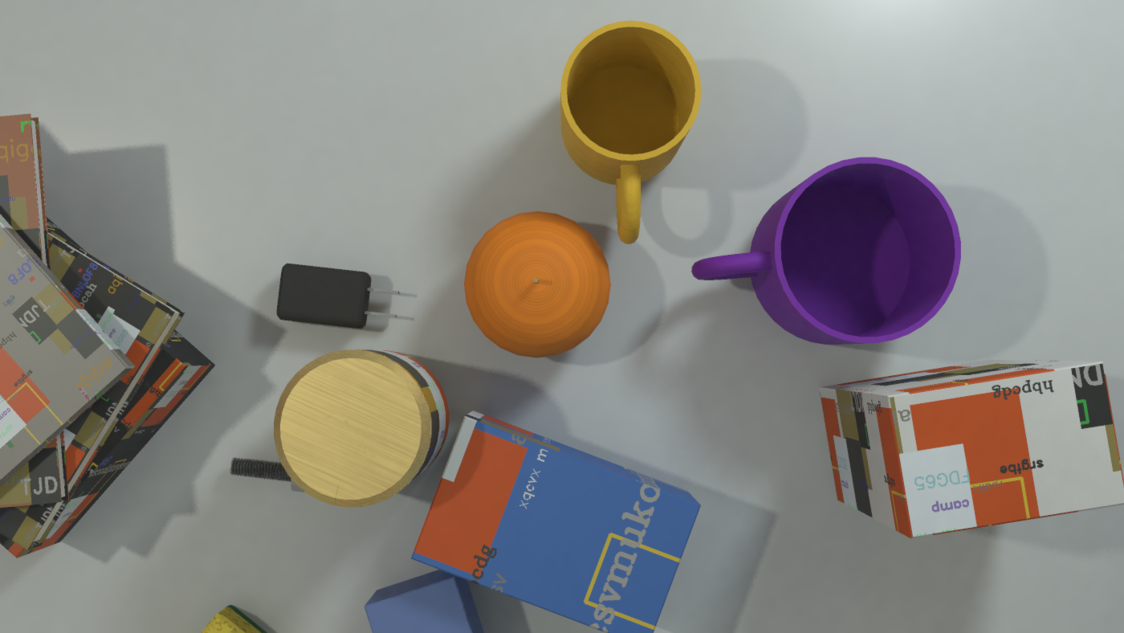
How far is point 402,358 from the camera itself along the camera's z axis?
0.68 meters

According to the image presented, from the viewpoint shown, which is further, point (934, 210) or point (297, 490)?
point (297, 490)

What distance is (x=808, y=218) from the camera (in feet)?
2.40

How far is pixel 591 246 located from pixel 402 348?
12.7 cm

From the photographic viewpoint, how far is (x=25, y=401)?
63.2 centimetres

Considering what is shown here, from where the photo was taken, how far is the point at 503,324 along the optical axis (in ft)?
2.20

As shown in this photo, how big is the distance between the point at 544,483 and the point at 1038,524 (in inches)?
11.02

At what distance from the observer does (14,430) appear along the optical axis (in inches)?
24.87

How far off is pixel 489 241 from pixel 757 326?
161 millimetres

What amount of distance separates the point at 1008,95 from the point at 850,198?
10.6cm

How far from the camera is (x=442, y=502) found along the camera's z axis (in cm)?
66.2

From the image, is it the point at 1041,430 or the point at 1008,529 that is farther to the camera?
the point at 1008,529

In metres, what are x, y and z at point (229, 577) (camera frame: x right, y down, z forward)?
(-0.182, 0.143, 0.729)

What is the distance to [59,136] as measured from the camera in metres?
0.74

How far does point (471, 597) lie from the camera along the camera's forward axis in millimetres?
724

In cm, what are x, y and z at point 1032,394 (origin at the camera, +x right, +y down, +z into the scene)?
(20.4, 3.4, 57.7)

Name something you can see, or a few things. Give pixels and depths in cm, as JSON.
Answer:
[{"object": "mug", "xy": [851, 254], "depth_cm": 73.0}, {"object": "box", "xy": [556, 527], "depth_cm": 66.1}]

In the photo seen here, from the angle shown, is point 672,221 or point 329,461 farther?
point 672,221
